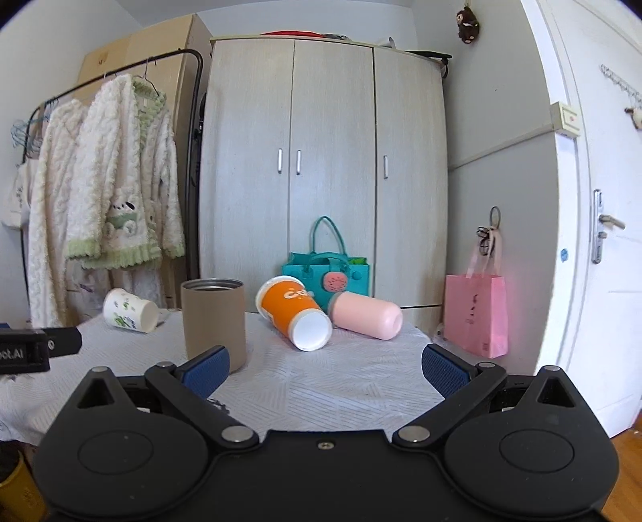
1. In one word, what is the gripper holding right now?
Nothing
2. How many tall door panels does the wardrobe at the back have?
The wardrobe has three tall door panels.
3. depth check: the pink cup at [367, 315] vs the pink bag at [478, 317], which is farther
the pink bag
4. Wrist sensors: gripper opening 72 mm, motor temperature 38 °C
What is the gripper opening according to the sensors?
72 mm
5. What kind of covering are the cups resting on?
A white textured cloth
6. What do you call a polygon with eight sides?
An octagon
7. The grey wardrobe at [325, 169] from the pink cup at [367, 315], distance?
833 mm
